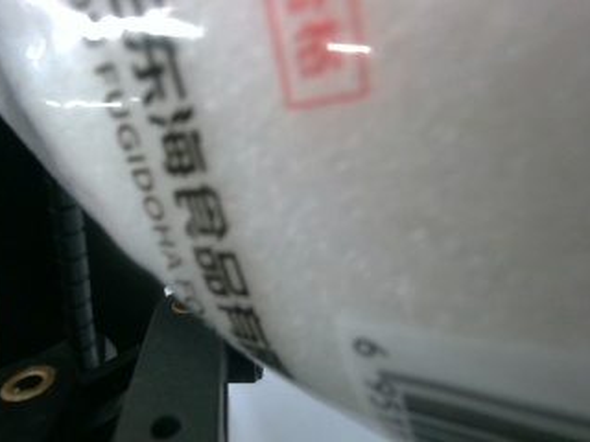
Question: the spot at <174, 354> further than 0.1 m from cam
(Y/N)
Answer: N.

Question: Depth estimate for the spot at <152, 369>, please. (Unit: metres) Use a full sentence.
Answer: Relative to the camera, the spot at <152, 369> sits at a depth of 0.070 m.

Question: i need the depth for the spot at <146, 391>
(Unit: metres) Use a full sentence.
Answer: Relative to the camera, the spot at <146, 391> sits at a depth of 0.065 m.

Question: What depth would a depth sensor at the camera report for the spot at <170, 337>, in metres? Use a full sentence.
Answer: The distance between the lens and the spot at <170, 337> is 0.078 m.

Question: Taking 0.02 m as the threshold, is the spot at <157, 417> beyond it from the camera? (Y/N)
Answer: Y.

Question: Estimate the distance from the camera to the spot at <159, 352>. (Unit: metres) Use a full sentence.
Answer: Relative to the camera, the spot at <159, 352> sits at a depth of 0.074 m.

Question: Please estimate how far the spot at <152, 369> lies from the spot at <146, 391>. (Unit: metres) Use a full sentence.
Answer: The Euclidean distance from the spot at <152, 369> to the spot at <146, 391> measures 0.005 m.

